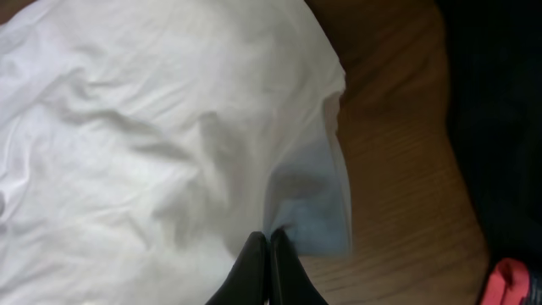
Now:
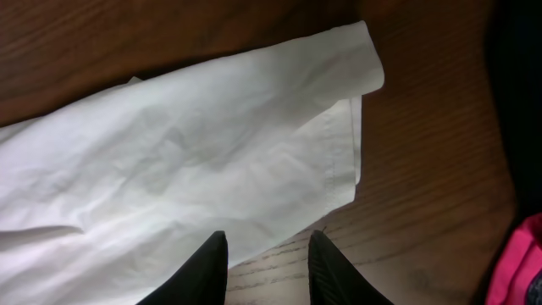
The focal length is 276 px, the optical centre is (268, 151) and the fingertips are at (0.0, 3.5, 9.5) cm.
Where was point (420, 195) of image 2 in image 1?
[408, 242]
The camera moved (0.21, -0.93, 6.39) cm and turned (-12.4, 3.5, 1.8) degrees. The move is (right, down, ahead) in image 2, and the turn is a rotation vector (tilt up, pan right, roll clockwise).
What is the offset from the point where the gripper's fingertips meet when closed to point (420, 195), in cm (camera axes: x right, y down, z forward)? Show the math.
Same point in image 1: (408, 242)
Lens distortion: small
Without the rotation = (408, 242) rotated by (12.4, -3.5, -1.8) degrees = (384, 174)
Parallax in x = 384 − 420 = -36 px
Pixels from centre = 384 − 268 = 116 px
Depth = (focal length × move right − pixels from centre × move ahead) / parallax = (276 × 0.21 − 116 × 6.39) / (-36) = (57.96 − 741.24) / (-36) = -683.28 / (-36) = 19.0 cm
Right of the camera ≈ 10.6 cm
Down from the camera ≈ 3.1 cm
From the fingertips = (right, down, depth) − fingertips = (10.6, 3.1, 19.0) − (0.0, 3.5, 9.5) = (10.6, -0.4, 9.5) cm
If I closed now, would that point be between the fingertips? no
